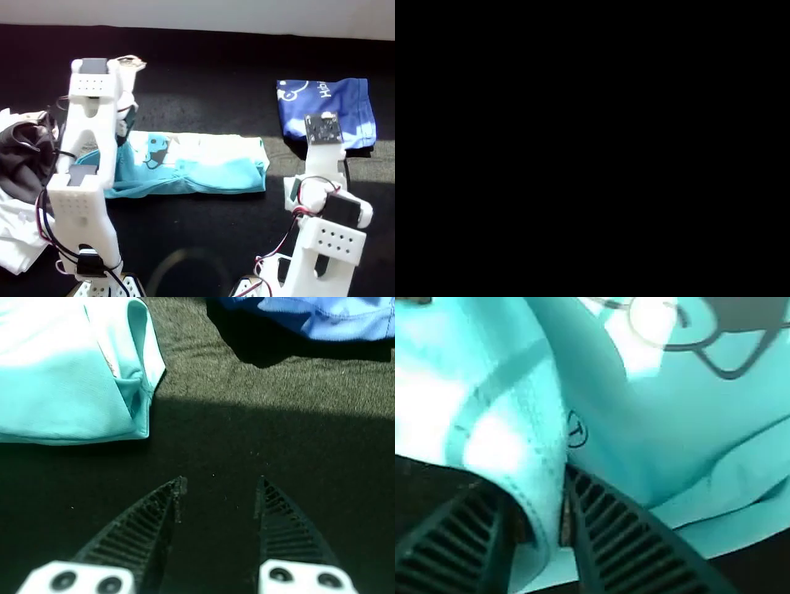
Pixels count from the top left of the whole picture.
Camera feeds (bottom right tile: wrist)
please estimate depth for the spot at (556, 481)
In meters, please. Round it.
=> 0.13m
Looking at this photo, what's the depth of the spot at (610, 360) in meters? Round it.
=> 0.15m
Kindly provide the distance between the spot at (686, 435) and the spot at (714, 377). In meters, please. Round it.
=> 0.02m
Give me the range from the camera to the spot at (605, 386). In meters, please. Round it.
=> 0.16m
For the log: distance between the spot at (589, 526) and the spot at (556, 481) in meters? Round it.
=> 0.02m
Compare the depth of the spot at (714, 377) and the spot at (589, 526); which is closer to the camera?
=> the spot at (589, 526)
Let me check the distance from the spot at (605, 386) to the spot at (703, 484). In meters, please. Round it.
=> 0.05m
